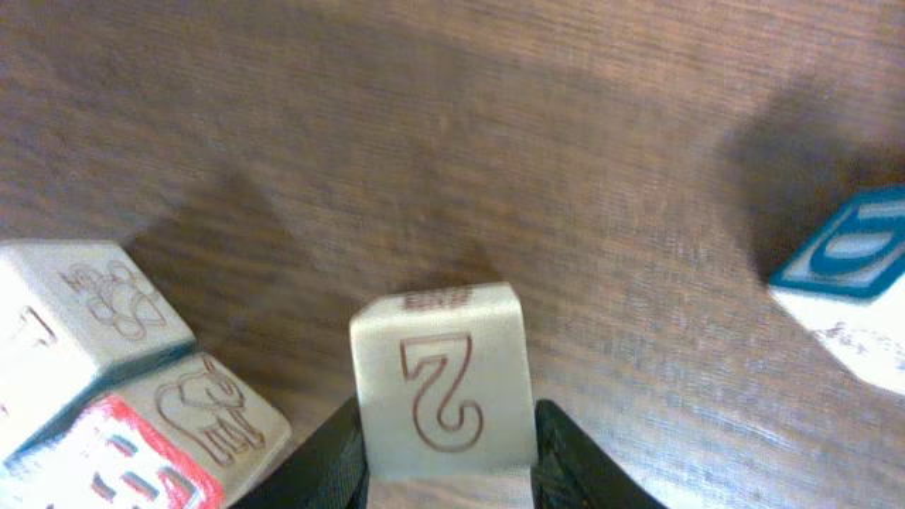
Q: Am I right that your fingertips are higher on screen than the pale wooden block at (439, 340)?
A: No.
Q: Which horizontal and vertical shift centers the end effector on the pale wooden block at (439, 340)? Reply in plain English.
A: 1 mm to the left and 24 mm up should do it.
